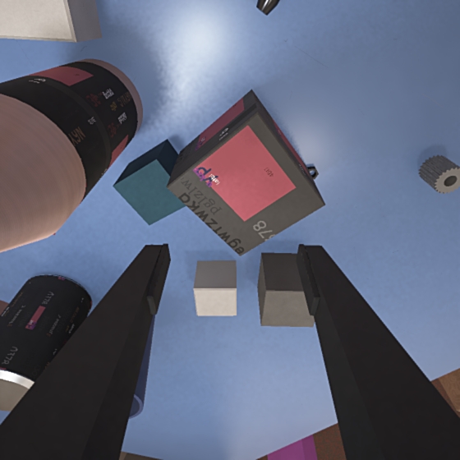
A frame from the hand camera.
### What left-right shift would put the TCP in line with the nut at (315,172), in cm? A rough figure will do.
right: 7

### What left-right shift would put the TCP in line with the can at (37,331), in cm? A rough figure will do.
left: 18

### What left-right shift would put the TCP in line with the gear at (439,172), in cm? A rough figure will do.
right: 16

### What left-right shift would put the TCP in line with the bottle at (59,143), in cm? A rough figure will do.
left: 7

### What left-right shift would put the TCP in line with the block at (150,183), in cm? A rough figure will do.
left: 6

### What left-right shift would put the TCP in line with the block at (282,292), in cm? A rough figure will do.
right: 4

